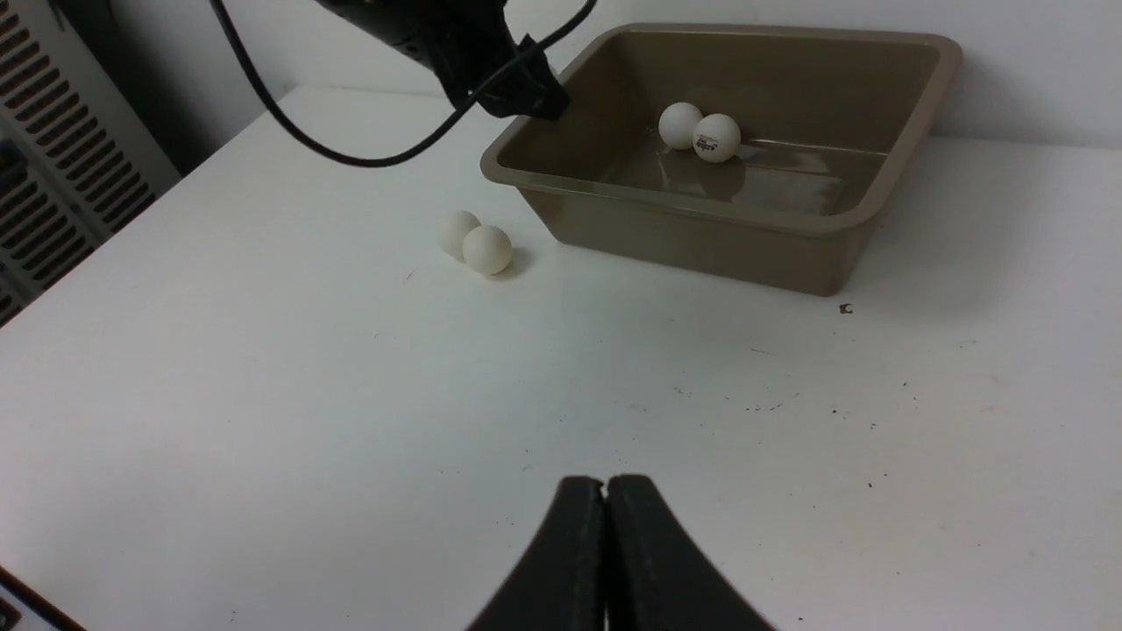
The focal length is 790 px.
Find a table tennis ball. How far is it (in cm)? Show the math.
Position in the image: (714, 132)
Endpoints: (699, 155), (733, 121)
Apparent span = √((733 - 699)² + (155 - 121)²) = 48 px
Actual span ≈ 3.9 cm
Depth = focal length · actual span / apparent span = 790 · 3.9 / 48 = 64.2 cm
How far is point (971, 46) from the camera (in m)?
0.59
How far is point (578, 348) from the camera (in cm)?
57.9
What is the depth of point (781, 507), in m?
0.45
